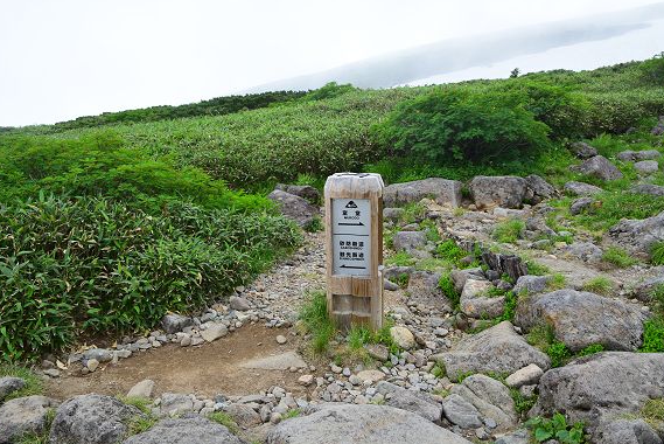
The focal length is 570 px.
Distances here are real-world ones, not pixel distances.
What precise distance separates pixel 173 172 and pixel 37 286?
10.2ft

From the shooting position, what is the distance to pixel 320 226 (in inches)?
394

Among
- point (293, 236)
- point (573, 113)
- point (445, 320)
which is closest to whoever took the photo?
point (445, 320)

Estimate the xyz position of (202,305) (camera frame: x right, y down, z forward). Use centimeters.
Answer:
(-146, 94, 650)

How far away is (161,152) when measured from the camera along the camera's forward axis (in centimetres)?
1338

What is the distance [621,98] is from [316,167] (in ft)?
36.7

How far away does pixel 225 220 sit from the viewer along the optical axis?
8.19 metres

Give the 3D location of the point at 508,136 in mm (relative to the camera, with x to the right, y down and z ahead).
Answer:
(3593, -1749, 11655)

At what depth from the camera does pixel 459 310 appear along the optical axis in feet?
20.7

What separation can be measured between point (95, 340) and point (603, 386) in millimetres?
4730

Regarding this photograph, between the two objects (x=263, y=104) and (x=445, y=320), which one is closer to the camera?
(x=445, y=320)

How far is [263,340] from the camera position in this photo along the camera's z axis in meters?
5.93

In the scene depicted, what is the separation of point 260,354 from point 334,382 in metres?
0.97

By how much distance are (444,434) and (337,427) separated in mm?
714

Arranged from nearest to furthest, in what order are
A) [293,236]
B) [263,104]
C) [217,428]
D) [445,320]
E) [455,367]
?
[217,428] → [455,367] → [445,320] → [293,236] → [263,104]

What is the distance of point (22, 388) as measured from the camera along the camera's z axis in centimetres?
477

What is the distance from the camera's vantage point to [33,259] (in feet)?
20.2

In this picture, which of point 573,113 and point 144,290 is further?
point 573,113

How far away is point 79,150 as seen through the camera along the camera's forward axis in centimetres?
848

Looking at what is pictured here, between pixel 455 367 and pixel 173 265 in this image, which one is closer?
pixel 455 367

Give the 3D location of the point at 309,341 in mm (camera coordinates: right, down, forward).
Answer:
(-219, 1185, 5692)

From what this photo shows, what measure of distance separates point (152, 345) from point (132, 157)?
11.9 feet

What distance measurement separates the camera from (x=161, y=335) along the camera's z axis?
600 centimetres
